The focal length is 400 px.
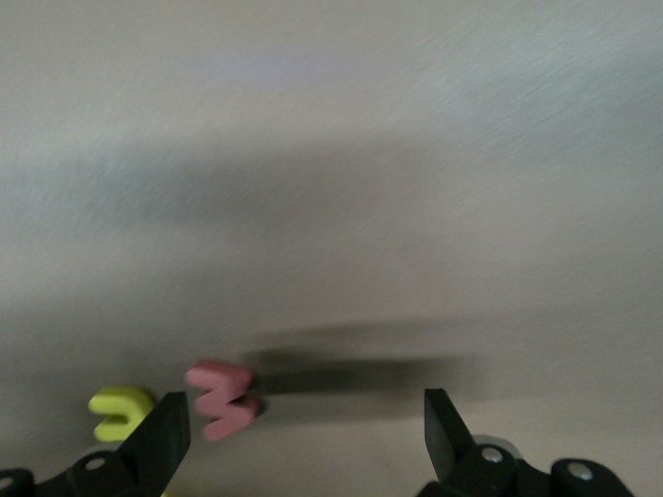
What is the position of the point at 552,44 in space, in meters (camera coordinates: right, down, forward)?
(0.073, -0.069, 0.133)

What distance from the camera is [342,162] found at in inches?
5.81

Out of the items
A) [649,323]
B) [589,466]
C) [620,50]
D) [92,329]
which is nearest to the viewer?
[589,466]

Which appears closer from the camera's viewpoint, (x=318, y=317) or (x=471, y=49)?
(x=471, y=49)

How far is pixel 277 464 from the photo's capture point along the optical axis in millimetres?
183

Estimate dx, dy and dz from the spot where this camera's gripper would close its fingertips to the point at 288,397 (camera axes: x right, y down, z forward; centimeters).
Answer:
(-0.9, 0.4, 1.0)

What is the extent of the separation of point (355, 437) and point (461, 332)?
0.218 feet

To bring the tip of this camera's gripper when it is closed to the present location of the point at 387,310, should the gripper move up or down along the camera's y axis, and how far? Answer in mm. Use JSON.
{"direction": "up", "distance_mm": 36}

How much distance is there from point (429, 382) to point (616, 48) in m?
0.14

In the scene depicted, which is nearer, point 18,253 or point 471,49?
point 471,49

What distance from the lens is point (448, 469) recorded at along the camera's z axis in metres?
0.12

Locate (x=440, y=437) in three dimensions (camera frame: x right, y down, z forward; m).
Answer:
(0.034, 0.059, 0.125)

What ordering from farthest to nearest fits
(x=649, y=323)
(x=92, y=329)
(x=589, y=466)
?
1. (x=92, y=329)
2. (x=649, y=323)
3. (x=589, y=466)

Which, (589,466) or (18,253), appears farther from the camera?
(18,253)

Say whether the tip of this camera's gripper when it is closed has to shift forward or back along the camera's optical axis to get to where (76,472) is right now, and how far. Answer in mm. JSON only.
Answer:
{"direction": "back", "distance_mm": 64}

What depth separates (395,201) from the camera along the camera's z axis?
15.0 centimetres

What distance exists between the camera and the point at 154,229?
160 millimetres

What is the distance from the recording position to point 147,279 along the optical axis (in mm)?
166

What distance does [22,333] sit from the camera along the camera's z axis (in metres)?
0.18

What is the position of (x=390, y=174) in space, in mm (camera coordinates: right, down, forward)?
(21, -28, 147)

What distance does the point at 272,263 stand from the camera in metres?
0.16

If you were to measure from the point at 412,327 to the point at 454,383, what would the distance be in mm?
31

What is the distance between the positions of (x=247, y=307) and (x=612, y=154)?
147mm

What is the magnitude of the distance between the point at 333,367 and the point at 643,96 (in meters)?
0.15

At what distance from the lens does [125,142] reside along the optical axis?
152mm

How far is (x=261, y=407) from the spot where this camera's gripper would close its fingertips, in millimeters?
27

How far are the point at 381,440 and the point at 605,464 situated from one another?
0.10 meters
